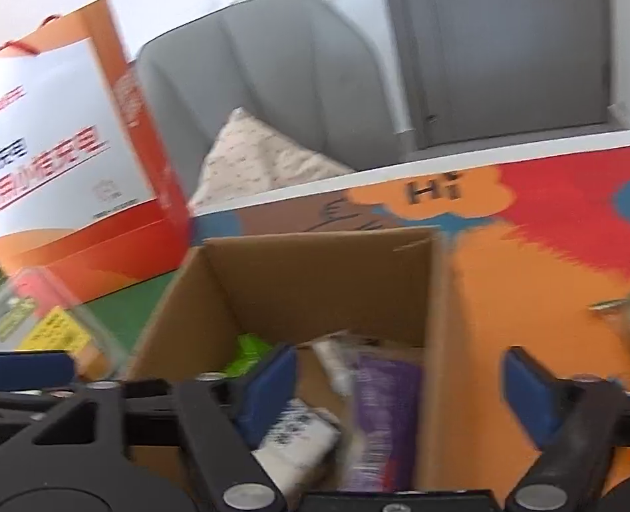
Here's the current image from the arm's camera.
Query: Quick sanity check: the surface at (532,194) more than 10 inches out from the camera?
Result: yep
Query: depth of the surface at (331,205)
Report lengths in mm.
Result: 508
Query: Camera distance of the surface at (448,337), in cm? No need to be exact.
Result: 22
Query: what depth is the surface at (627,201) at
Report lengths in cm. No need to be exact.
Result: 38
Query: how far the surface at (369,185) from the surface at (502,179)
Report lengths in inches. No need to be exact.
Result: 5
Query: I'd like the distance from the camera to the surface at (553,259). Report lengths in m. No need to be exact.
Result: 0.36
